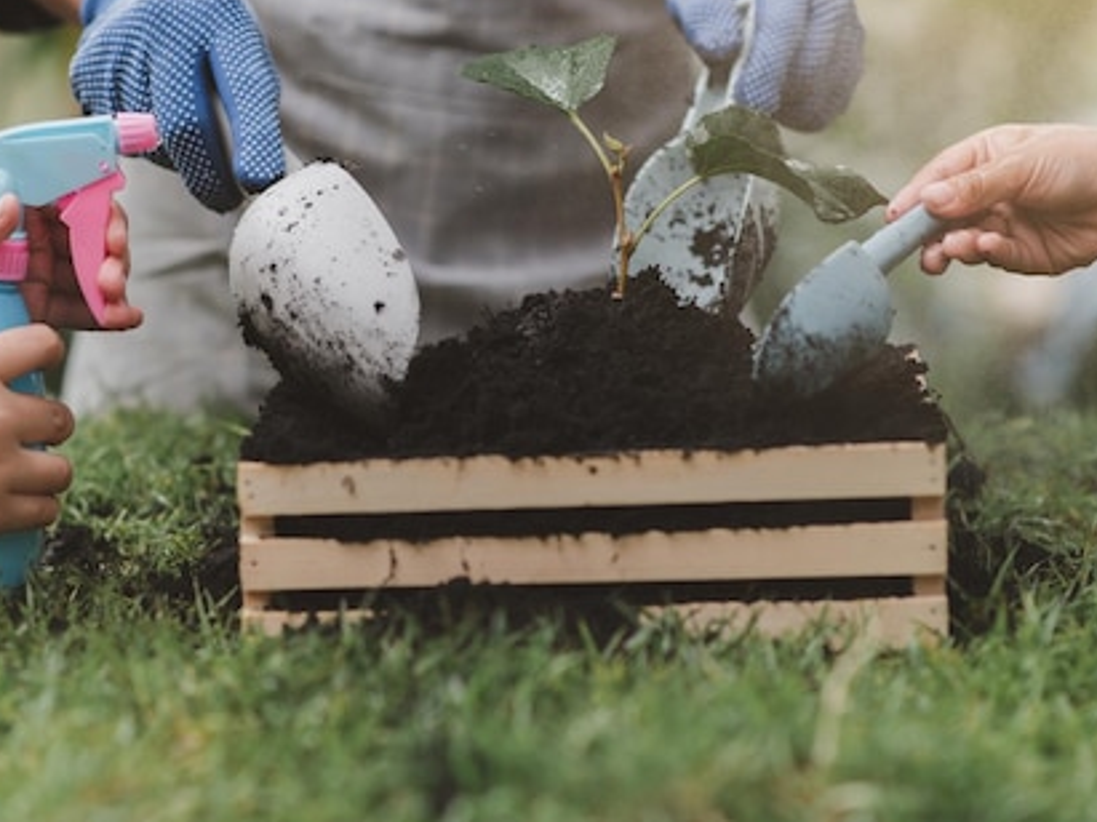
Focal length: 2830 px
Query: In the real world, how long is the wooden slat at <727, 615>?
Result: A ruler laid along the wooden slat at <727, 615> would read about 0.31 meters.
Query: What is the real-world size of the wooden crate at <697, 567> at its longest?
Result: The real-world length of the wooden crate at <697, 567> comes to approximately 0.31 meters.
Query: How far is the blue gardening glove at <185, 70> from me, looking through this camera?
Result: The camera sees the blue gardening glove at <185, 70> at a depth of 1.41 meters.
